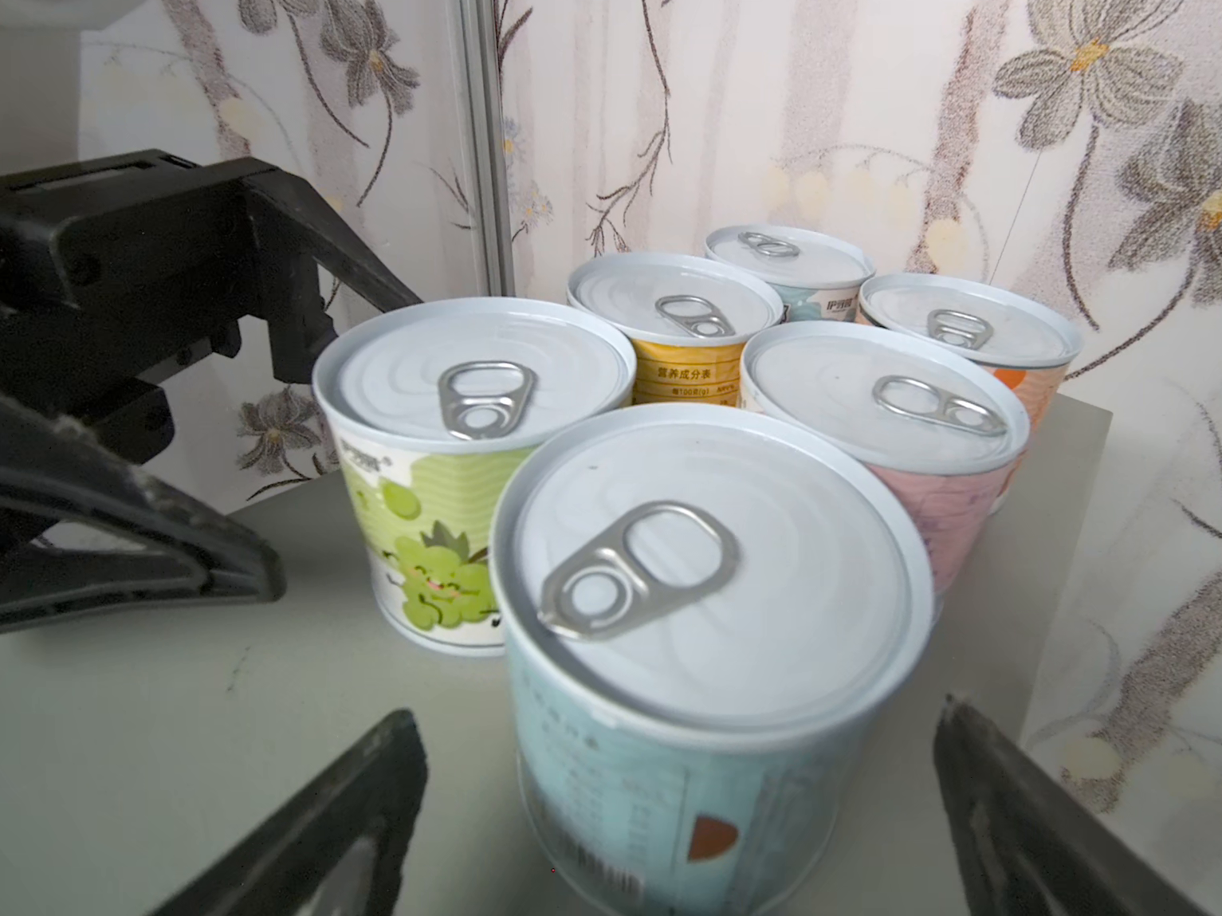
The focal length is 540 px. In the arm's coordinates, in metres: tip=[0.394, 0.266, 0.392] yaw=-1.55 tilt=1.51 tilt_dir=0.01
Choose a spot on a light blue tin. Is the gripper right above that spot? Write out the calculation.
Light blue tin: at (709, 604)
Spot straight below the gripper: (672, 742)
Offset right in the image ~ 0.003 m
Offset up in the image ~ 0.004 m
Image right, in the arm's axes = (cos(yaw), sin(yaw)) = (cos(-1.55), sin(-1.55)) = (0.021, -1.000)
Image up, in the arm's axes = (-sin(yaw), cos(yaw)) = (1.000, 0.021)
Move = offset right * image right + offset up * image up = 0.003 * (0.021, -1.000) + 0.004 * (1.000, 0.021) = (0.004, -0.003) m
Target = tip + move = (0.394, 0.266) + (0.004, -0.003) = (0.398, 0.263) m
Length of the move = sqrt(0.004**2 + (-0.003)**2) = 0.005 m
Lined up (within 0.02 m)? 0.005 < 0.02, so yes
